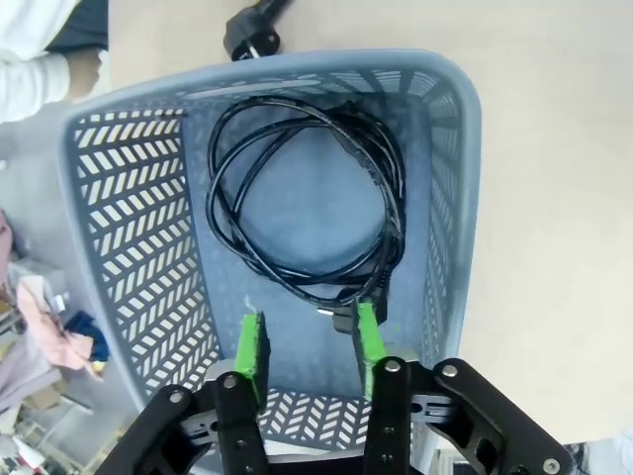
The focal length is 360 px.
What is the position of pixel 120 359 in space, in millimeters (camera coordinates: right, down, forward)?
(-148, 88, 231)

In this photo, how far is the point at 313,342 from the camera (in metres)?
0.33

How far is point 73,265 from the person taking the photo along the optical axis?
1.73 m

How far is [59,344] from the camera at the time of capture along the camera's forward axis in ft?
5.68

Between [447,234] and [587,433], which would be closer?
[447,234]

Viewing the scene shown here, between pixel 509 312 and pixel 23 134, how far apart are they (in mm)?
2363

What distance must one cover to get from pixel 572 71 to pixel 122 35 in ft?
1.25

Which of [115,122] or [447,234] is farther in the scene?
[115,122]

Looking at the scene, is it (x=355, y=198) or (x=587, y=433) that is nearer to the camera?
(x=355, y=198)

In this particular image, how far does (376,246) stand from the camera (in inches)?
10.84

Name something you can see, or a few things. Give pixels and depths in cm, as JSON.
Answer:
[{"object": "basket", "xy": [139, 248], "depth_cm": 24.9}]

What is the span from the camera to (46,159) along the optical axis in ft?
4.97

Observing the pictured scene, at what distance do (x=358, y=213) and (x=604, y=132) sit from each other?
0.21 m

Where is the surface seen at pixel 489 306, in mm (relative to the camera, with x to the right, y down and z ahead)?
(143, 53, 274)

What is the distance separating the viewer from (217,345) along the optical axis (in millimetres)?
363

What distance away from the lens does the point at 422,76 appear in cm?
13.5

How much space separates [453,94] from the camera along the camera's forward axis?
0.12 meters

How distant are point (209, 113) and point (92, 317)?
2119 mm
